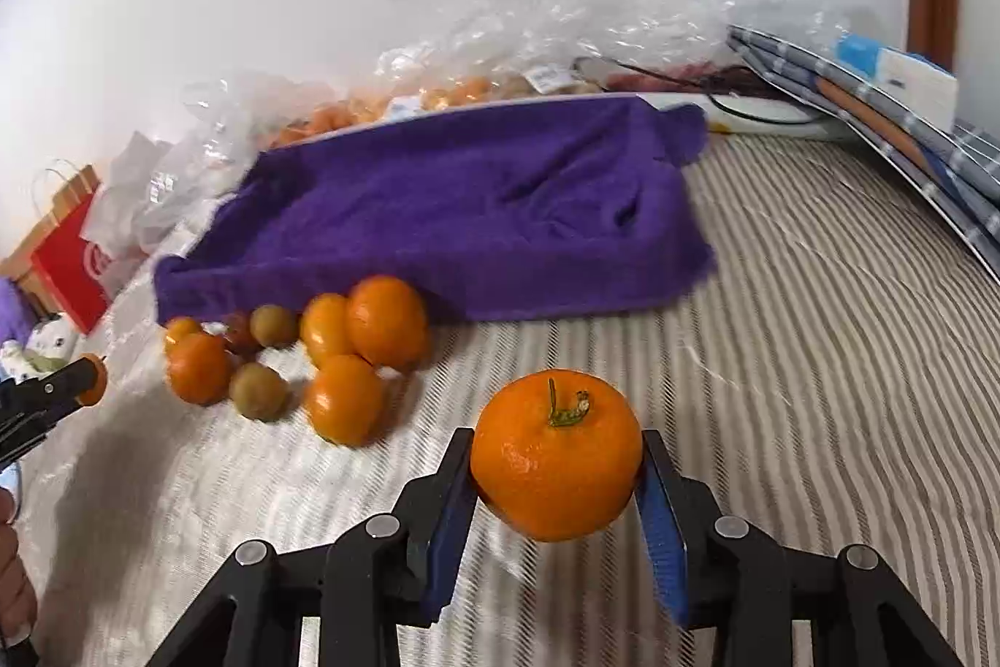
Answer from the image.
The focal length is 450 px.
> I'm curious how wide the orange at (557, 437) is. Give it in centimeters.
3.9 centimeters or so.
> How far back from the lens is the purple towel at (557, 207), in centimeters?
Depth: 25.3 centimeters.
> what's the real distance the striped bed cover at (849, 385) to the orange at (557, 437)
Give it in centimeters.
13.5 centimeters
